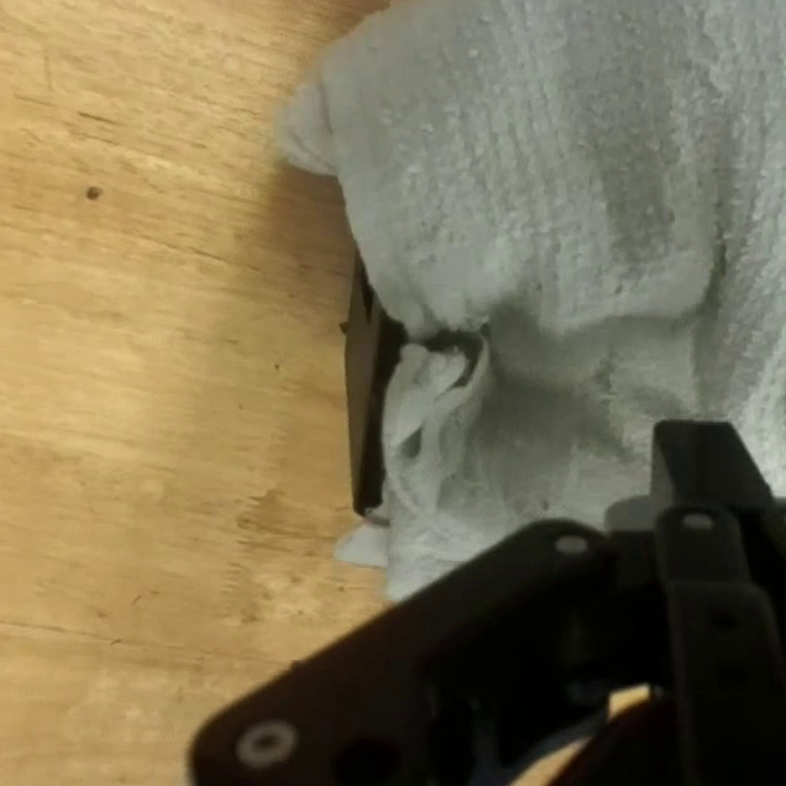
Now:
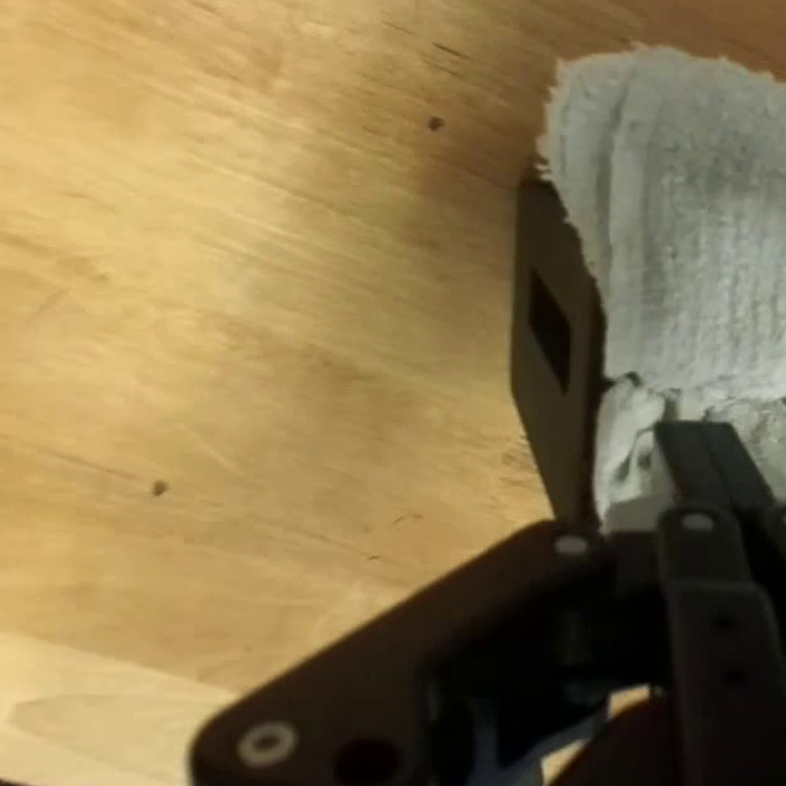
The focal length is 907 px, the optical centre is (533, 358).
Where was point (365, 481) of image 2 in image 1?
[92, 565]
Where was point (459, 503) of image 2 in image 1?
[200, 575]
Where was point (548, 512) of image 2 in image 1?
[299, 572]
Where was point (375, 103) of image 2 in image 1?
[22, 179]
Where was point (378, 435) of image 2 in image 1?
[98, 517]
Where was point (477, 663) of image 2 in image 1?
on the gripper
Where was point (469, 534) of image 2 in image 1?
[217, 605]
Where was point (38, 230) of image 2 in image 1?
out of view
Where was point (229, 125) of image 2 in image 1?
out of view
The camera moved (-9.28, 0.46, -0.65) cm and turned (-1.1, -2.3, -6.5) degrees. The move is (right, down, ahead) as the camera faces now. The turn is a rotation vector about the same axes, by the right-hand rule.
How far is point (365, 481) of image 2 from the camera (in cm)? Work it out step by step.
In image 1: (92, 565)
Lens distortion: small
Corrected for the turn = (92, 565) rotated by (1.1, 2.3, 6.5) degrees = (119, 495)
Disparity in x = 119 - 365 = -246 px
Pixels from centre = 119 - 533 = -414 px
Depth = (focal length * move right - pixels from centre * move ahead) / disparity = (907 * (-9.28) - (-414) * (-0.65)) / (-246) = (-8416.96 - 269.1) / (-246) = -8686.06 / (-246) = 35.3 cm
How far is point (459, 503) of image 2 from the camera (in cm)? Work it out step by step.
In image 1: (200, 575)
Lens distortion: small
Corrected for the turn = (200, 575) rotated by (1.1, 2.3, 6.5) degrees = (221, 518)
Disparity in x = 221 - 459 = -238 px
Pixels from centre = 221 - 533 = -312 px
Depth = (focal length * move right - pixels from centre * move ahead) / disparity = (907 * (-9.28) - (-312) * (-0.65)) / (-238) = (-8416.96 - 202.8) / (-238) = -8619.76 / (-238) = 36.2 cm
